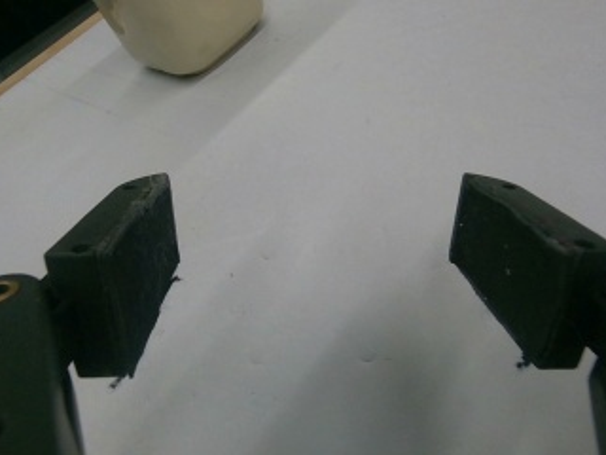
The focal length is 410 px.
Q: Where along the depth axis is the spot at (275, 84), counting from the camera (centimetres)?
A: 22.9 cm.
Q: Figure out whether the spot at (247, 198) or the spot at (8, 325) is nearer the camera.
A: The spot at (8, 325).
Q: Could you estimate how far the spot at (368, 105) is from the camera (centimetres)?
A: 19.6 cm.
